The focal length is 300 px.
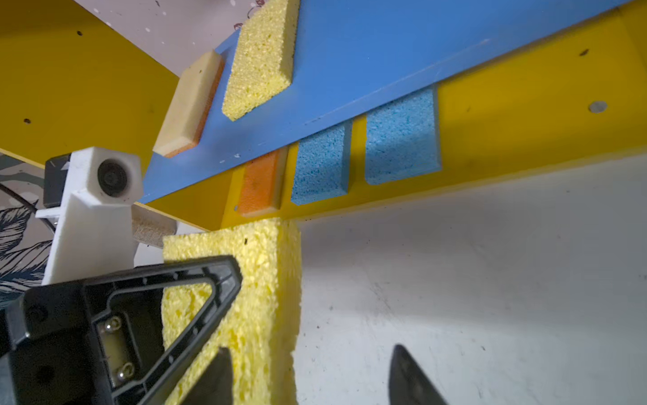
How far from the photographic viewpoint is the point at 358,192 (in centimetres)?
33.3

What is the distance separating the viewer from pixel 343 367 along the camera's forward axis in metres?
0.288

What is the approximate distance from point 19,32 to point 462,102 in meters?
0.476

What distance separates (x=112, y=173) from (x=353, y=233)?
0.228 metres

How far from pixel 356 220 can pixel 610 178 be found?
0.205 meters

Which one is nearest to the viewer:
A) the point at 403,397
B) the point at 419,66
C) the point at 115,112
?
the point at 403,397

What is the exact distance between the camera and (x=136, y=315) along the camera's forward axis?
14.8 cm

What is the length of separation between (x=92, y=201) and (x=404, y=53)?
0.648 ft

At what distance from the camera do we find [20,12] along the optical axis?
0.312 metres

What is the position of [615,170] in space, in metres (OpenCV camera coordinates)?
(0.203, -0.021, 0.217)

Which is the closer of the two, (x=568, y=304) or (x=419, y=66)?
(x=419, y=66)

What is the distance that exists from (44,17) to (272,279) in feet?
1.428

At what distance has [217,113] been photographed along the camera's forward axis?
0.316 meters

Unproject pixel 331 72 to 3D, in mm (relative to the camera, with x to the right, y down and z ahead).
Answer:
(5, -88, 213)

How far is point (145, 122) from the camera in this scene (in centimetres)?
40.8

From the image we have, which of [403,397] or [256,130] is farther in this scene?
[256,130]

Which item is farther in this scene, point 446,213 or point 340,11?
point 446,213

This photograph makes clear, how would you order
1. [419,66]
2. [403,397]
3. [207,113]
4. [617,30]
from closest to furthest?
[403,397], [419,66], [617,30], [207,113]

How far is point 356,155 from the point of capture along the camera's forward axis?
350 millimetres

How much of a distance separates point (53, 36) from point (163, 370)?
40.5 cm

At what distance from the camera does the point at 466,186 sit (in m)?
0.270

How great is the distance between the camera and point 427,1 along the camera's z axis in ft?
0.586

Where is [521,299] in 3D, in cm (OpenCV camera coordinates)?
(14.1, 6.4, 22.5)
